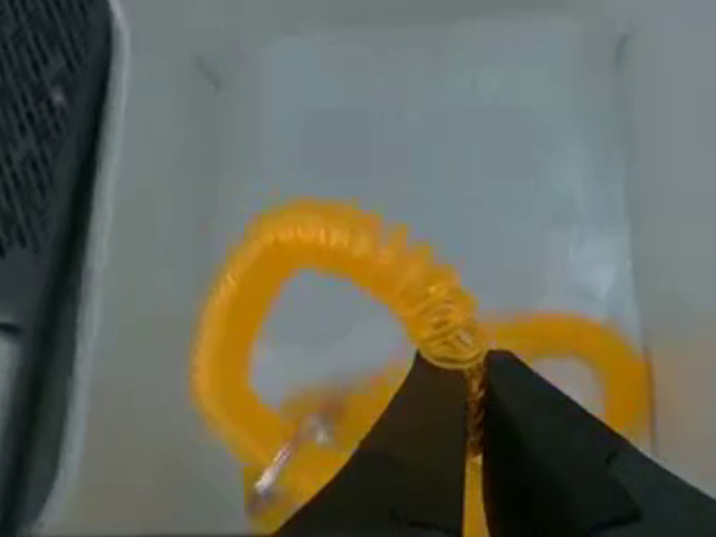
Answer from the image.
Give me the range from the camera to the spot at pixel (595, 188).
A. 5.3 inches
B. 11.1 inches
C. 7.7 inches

C

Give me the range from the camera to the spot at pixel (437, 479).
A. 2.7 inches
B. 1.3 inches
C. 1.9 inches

A

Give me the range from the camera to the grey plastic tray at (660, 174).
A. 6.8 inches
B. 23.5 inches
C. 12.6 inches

A

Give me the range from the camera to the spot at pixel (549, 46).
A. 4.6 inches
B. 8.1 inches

B

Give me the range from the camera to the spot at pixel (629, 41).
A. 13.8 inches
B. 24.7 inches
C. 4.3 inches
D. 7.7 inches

D

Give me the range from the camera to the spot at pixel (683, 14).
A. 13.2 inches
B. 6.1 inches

B

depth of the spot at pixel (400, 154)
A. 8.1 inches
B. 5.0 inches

A

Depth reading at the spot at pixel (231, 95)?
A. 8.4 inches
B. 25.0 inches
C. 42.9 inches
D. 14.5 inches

A

